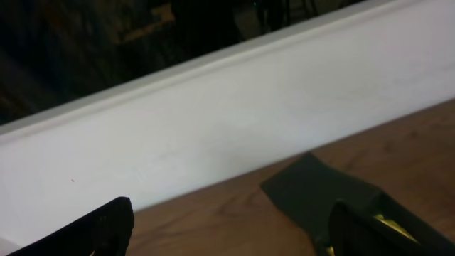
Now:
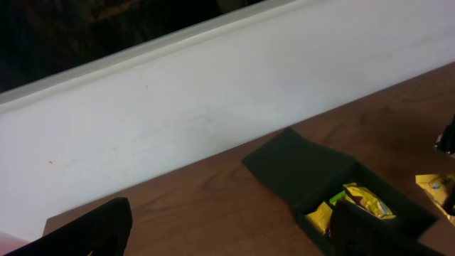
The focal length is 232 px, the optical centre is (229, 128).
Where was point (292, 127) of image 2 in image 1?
[312, 152]
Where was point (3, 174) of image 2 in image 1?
[29, 190]
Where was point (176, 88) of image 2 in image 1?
[196, 111]
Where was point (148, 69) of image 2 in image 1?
[170, 93]
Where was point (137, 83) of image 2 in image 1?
[159, 106]
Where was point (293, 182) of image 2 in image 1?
[315, 211]
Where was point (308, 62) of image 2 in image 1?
[329, 87]
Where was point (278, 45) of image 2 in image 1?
[299, 70]
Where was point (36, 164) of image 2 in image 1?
[59, 182]
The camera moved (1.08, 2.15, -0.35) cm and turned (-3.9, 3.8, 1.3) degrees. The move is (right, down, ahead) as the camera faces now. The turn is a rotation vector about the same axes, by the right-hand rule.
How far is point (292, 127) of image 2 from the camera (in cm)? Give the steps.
In image 1: (312, 152)
Lens distortion: small
Without the rotation = (312, 152) rotated by (3.9, -3.8, -1.3) degrees = (295, 134)
Shift in y = 134 - 127 = 7 px, too small to triangulate
Depth ≈ 77.6 cm
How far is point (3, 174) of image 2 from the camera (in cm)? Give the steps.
In image 1: (29, 190)
Lens distortion: small
Without the rotation = (29, 190) rotated by (3.9, -3.8, -1.3) degrees = (6, 182)
Shift in y = 182 - 174 = 8 px, too small to triangulate
Depth ≈ 65.3 cm
